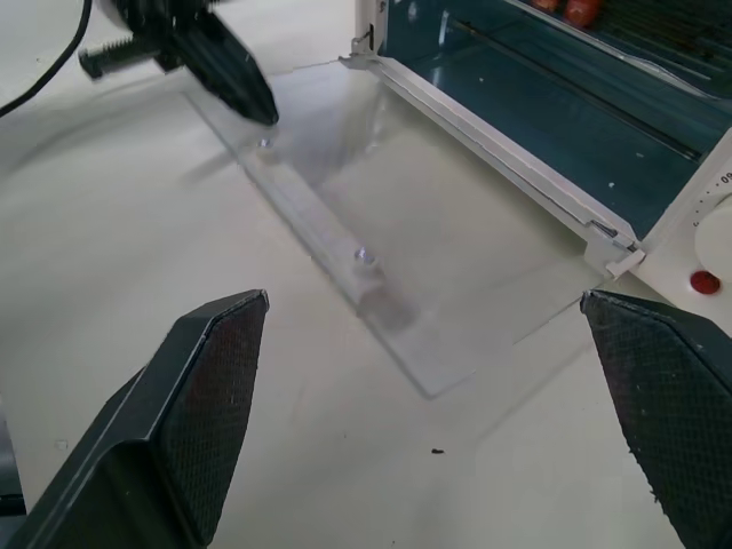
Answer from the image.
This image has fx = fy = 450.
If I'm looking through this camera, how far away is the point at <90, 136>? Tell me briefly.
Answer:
0.342 m or so.
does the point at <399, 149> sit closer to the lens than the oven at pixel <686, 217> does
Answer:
no
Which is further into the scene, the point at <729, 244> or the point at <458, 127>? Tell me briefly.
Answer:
The point at <458, 127>, I'd say.
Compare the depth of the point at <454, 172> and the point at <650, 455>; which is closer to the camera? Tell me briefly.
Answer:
The point at <650, 455> sits closer.
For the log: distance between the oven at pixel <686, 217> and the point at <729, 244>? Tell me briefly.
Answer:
Somewhere around 0.019 m.
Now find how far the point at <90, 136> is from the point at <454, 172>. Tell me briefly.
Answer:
~0.276 m
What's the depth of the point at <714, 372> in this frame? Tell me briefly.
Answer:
It's 0.065 m away.
